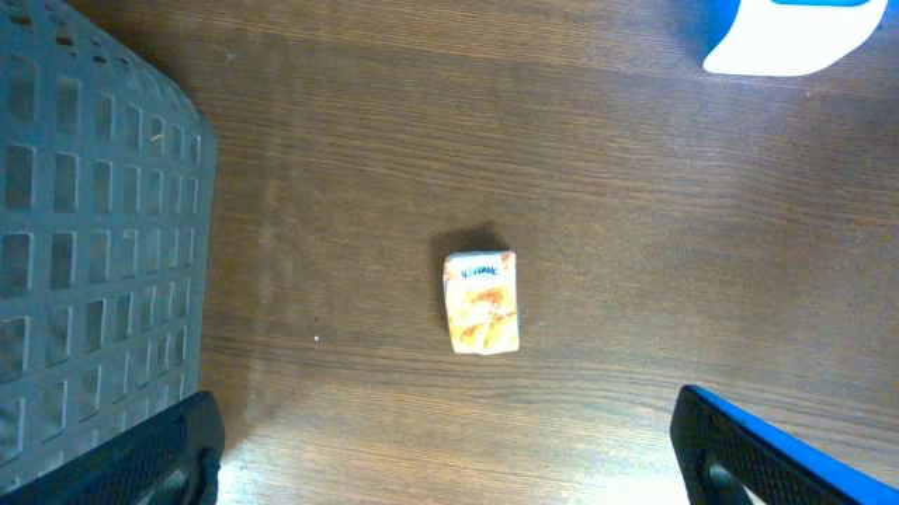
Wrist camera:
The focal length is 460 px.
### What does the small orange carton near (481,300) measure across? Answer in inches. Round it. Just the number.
2

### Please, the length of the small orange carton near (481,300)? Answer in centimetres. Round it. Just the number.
8

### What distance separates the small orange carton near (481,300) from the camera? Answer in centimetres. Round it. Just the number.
35

